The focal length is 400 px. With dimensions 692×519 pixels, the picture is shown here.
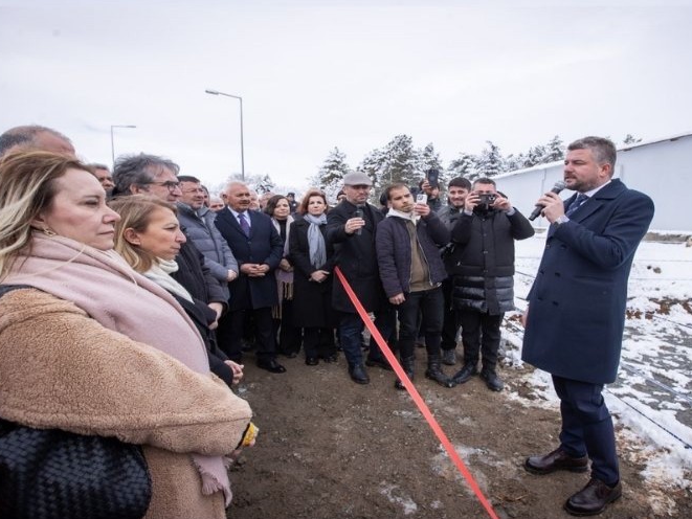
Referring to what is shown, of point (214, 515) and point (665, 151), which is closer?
point (214, 515)

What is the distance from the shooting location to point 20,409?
1.13m

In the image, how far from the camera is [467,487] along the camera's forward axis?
2967 mm

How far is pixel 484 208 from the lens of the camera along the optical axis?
4.43 m

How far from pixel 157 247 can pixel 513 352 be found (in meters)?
4.77

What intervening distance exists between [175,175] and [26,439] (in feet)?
9.13

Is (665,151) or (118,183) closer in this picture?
(118,183)

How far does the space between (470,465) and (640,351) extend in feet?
13.8

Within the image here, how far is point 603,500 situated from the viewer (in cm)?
268

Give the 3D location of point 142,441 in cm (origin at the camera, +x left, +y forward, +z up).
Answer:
(63, 124, -57)

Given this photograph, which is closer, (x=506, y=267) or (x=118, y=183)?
(x=118, y=183)

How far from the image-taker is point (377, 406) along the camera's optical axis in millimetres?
4171

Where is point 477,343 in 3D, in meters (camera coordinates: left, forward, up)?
(-1.57, 4.69, -1.00)

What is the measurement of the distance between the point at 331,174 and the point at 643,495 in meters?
39.9

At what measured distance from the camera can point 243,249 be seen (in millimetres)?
4865

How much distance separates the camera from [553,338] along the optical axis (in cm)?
287

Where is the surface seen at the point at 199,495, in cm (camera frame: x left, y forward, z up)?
(52, 141, -84)

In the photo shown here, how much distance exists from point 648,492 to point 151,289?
360 centimetres

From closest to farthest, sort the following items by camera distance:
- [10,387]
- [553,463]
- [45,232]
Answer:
[10,387], [45,232], [553,463]

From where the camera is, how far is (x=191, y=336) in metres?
1.65

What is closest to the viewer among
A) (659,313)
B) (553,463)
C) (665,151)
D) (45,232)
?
(45,232)

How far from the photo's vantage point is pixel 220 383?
167 cm

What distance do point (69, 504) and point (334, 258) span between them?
155 inches
